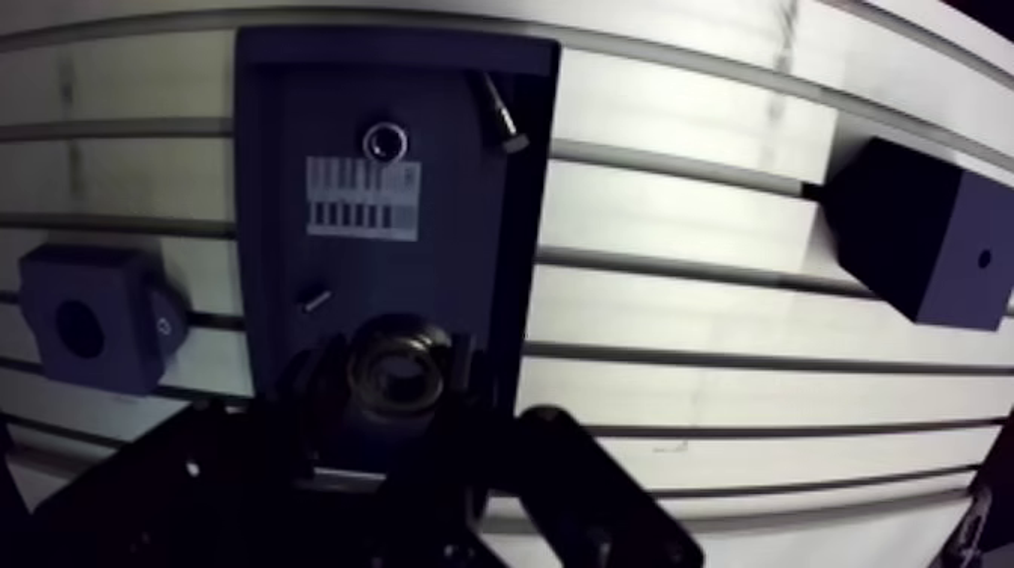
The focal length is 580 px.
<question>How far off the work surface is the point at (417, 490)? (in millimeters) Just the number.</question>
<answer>177</answer>
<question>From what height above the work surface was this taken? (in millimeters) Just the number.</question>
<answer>249</answer>
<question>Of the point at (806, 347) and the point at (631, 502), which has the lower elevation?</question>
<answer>point at (806, 347)</answer>
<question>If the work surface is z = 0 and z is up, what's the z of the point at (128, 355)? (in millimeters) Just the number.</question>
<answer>25</answer>
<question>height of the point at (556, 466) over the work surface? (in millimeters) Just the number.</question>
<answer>162</answer>
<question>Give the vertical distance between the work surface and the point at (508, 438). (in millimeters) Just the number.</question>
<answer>149</answer>
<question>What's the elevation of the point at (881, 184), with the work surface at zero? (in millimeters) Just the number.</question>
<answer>23</answer>
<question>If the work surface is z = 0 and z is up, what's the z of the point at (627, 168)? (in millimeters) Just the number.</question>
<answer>0</answer>
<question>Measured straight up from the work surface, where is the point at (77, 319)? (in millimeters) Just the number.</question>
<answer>16</answer>
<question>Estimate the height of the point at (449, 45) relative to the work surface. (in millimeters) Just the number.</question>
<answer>30</answer>
